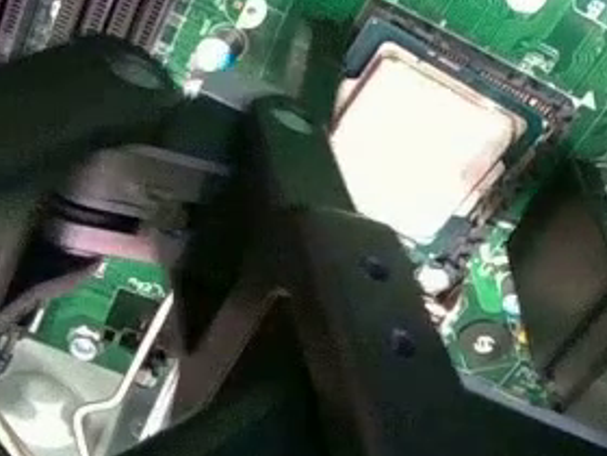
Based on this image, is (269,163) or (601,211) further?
(601,211)

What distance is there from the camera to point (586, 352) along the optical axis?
0.404 ft

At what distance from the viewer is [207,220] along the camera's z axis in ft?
0.361

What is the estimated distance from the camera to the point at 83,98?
99 millimetres

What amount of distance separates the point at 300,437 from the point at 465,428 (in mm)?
14

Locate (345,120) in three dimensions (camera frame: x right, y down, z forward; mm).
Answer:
(8, -19, 152)

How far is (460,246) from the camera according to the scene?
0.169 m

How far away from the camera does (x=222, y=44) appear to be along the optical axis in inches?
5.90

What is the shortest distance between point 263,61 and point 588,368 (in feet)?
0.248

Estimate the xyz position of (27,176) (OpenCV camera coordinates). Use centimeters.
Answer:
(-2.8, -0.5, 8.9)

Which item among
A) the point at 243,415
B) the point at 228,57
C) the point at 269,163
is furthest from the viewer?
the point at 228,57

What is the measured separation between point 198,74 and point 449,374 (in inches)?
3.54

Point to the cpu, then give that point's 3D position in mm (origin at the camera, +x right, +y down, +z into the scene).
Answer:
(425, 140), at (22, -16, 152)

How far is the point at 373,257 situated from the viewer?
0.089 meters

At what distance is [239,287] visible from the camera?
10.1 cm

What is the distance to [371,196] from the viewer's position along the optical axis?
160mm

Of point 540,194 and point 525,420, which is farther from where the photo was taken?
point 540,194

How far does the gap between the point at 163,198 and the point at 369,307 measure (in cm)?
3.6
